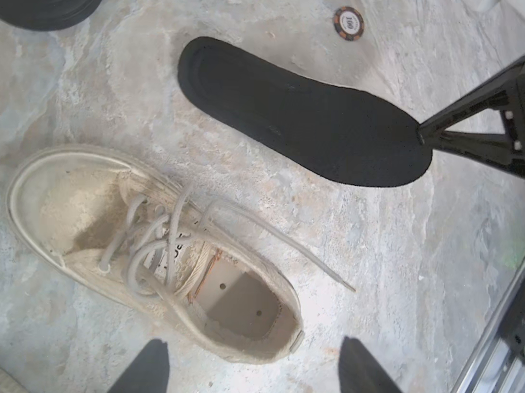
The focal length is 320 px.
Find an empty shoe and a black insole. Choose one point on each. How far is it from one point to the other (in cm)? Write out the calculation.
Empty shoe: pixel (157, 243), depth ≈ 20.4 cm
Black insole: pixel (297, 117), depth ≈ 31.9 cm
Gap in the image plane ≈ 13.8 cm
Depth gap = 31.9 − 20.4 = 11.5 cm
Straight-line distance = √(gap in the image plane² + depth gap²) = √(13.8² + 11.5²) = 18.0 cm
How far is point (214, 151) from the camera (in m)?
0.307
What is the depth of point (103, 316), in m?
0.262
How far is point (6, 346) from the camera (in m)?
0.241
